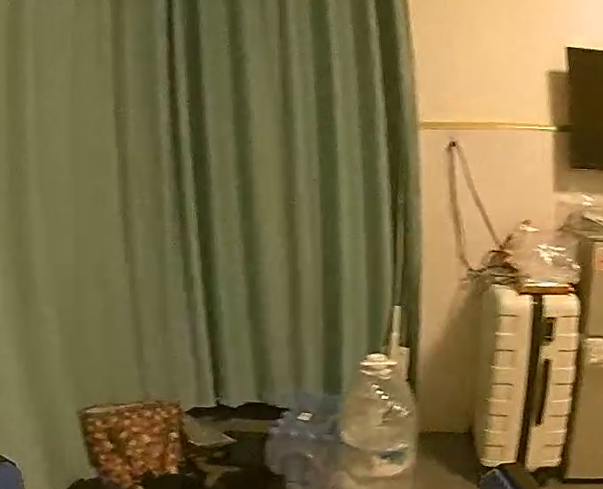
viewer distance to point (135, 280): 1851 millimeters
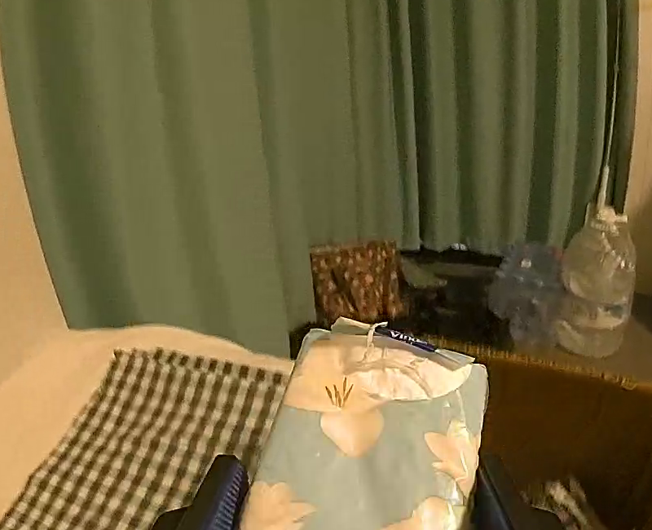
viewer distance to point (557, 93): 1664 millimeters
